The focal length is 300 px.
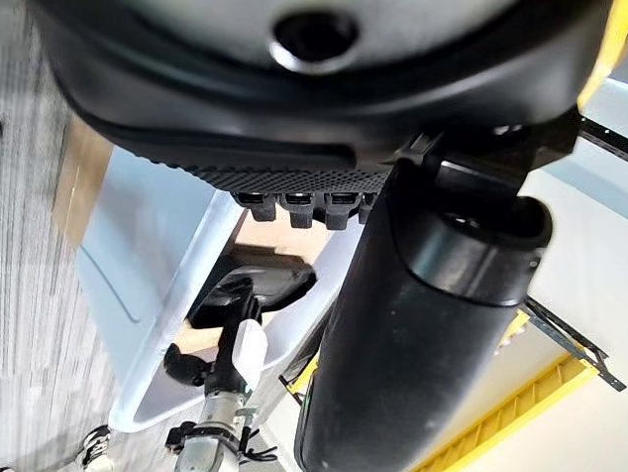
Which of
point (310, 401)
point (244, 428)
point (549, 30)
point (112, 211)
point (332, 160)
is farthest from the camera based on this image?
point (112, 211)

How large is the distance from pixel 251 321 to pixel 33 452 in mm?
1132

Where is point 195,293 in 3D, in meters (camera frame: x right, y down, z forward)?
(-0.127, 0.062, 0.326)

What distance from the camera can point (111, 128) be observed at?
6.2cm

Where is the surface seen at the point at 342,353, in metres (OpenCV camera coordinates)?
(0.006, 0.027, 0.067)

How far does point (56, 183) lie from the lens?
0.552m

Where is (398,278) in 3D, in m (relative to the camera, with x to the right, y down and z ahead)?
(0.016, 0.008, 0.055)

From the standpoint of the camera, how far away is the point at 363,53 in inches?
1.72

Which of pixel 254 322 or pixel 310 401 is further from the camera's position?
pixel 254 322

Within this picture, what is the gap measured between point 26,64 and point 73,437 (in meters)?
1.261

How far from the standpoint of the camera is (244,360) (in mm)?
428

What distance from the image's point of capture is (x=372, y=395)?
0.066 m

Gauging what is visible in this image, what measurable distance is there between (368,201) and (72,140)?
1.979 ft

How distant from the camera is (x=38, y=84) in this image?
1.493ft

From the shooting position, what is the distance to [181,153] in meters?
0.064

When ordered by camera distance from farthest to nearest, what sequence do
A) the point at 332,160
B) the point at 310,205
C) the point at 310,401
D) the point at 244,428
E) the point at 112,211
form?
the point at 112,211, the point at 244,428, the point at 310,205, the point at 310,401, the point at 332,160

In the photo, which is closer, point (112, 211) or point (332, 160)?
point (332, 160)

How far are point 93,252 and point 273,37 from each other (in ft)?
1.907

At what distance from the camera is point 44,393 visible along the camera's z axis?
0.846m

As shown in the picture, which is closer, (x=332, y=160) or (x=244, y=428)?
(x=332, y=160)

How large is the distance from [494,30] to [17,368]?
3.536 ft

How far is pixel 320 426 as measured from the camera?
78 millimetres

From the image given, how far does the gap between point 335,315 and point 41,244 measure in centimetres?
74.9
